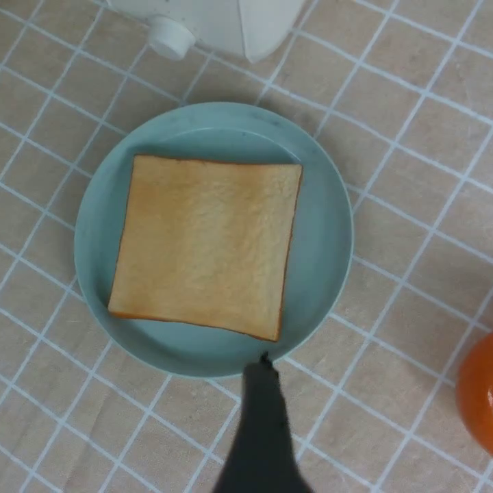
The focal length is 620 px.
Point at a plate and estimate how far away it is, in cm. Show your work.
Position in the image: (234, 132)
Endpoints: (81, 290), (344, 188)
Size in the image = √((344 - 81)² + (290 - 188)²) = 282 px
Physical size ≈ 18.7 cm
Distance from the camera = focal length · physical size / size in the image = 620 · 18.7 / 282 = 41.1 cm
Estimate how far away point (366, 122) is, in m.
0.420
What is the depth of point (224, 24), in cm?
37.8
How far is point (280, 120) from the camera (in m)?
0.415
